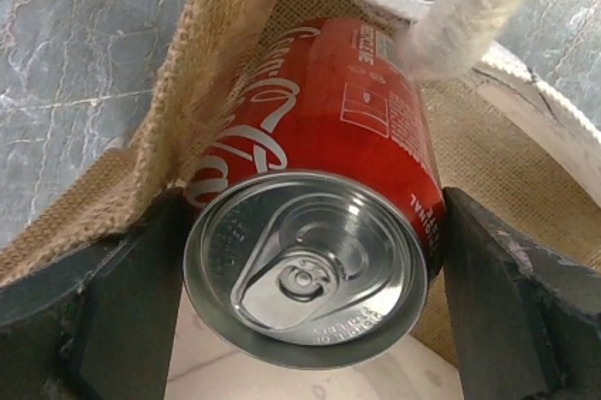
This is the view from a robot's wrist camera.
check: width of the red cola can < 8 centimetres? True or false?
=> true
